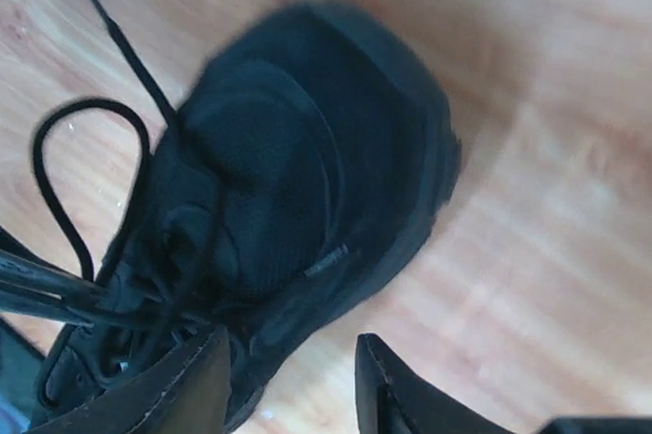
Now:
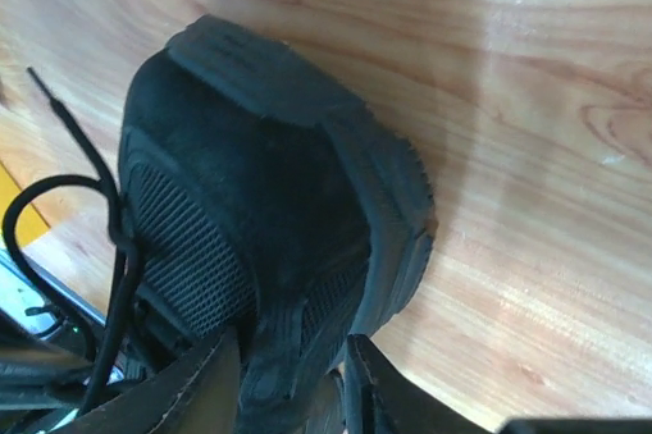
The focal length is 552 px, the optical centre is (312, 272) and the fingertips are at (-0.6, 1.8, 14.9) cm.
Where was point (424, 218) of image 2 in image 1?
[437, 213]
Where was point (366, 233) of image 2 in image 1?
[412, 210]
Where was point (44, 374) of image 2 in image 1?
[67, 287]
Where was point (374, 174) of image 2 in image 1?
[438, 160]
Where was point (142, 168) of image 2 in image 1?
[260, 105]
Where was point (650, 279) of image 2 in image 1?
[598, 287]
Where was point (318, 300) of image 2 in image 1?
[366, 255]
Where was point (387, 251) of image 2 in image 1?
[415, 230]
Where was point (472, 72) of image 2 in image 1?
[516, 104]
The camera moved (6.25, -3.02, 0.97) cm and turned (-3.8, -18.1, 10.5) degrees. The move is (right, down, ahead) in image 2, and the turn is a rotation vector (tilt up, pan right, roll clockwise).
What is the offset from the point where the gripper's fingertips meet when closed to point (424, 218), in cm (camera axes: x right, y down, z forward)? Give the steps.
In image 1: (437, 213)
Lens distortion: small
With the camera's turn undone = (437, 213) rotated by (3.8, 18.1, -10.5) degrees = (624, 123)
Disparity in x = 624 - 424 = 200 px
Pixels from centre = 624 - 312 = 312 px
Depth = (focal length * move right - pixels from centre * move ahead) / disparity = (552 * 6.25 - 312 * 0.97) / 200 = (3450 - 302.64) / 200 = 3147.36 / 200 = 15.7 cm
Right of the camera = (x - centre x) * depth / focal length = (424 - 312) * 15.7 / 552 = 3.2 cm
Down from the camera = (y - centre y) * depth / focal length = (218 - 272) * 15.7 / 552 = -1.5 cm
Offset = (right, down, depth) - fingertips = (3.2, -1.5, 15.7) - (-0.6, 1.8, 14.9) = (3.8, -3.3, 0.8) cm
Would closing now pinch that exact spot? no
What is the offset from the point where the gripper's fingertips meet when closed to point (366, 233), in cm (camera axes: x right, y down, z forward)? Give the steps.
In image 1: (412, 210)
Lens distortion: small
With the camera's turn undone = (412, 210) rotated by (3.8, 18.1, -10.5) degrees = (592, 126)
Disparity in x = 592 - 366 = 226 px
Pixels from centre = 592 - 312 = 280 px
Depth = (focal length * move right - pixels from centre * move ahead) / disparity = (552 * 6.25 - 280 * 0.97) / 226 = (3450 - 271.6) / 226 = 3178.4 / 226 = 14.1 cm
Right of the camera = (x - centre x) * depth / focal length = (366 - 312) * 14.1 / 552 = 1.4 cm
Down from the camera = (y - centre y) * depth / focal length = (233 - 272) * 14.1 / 552 = -1.0 cm
Offset = (right, down, depth) - fingertips = (1.4, -1.0, 14.1) - (-0.6, 1.8, 14.9) = (2.0, -2.8, -0.8) cm
Would closing now pinch that exact spot? no
